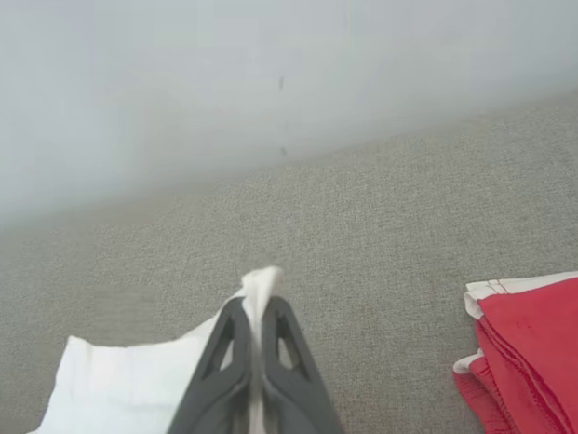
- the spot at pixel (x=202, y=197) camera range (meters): 0.423
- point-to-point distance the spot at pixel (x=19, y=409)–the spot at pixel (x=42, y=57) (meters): 0.368
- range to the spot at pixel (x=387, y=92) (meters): 0.515
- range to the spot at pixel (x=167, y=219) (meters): 0.414
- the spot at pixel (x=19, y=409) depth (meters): 0.311
